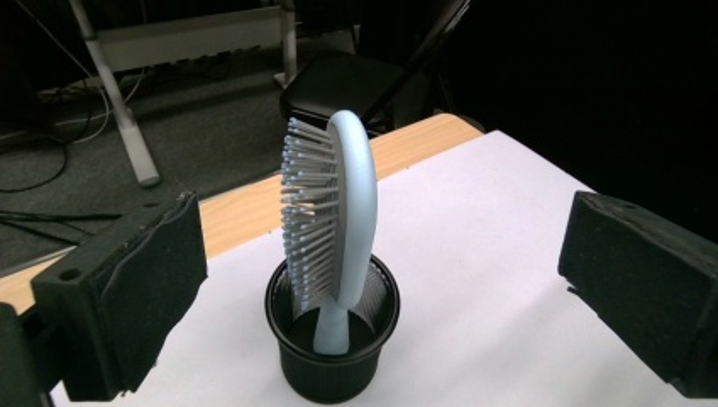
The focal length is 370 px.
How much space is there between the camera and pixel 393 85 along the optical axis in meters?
0.819

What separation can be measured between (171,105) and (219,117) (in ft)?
0.773

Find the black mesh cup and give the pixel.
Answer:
[334, 360]

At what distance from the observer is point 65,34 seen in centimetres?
132.3

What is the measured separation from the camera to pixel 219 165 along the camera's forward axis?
4.544 feet

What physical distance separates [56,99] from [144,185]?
2.045 feet

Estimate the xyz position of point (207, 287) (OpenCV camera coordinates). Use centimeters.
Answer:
(-14.3, 7.9, 34.6)

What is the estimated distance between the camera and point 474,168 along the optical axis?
1.656 feet

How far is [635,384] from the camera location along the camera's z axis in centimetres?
31.7

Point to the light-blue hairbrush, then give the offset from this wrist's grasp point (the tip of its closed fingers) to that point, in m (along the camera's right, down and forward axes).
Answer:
[339,229], offset (-0.018, 0.004, 0.044)

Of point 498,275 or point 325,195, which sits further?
point 498,275

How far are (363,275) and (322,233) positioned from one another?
0.029 meters

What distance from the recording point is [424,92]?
3.478 ft

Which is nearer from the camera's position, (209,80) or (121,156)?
(121,156)

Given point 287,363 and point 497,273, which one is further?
point 497,273

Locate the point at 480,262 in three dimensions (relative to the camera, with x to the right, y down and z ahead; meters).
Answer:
(0.130, 0.063, 0.395)

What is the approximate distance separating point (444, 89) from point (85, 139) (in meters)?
1.385

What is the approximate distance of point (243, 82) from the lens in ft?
5.955

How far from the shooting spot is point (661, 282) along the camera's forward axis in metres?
0.068
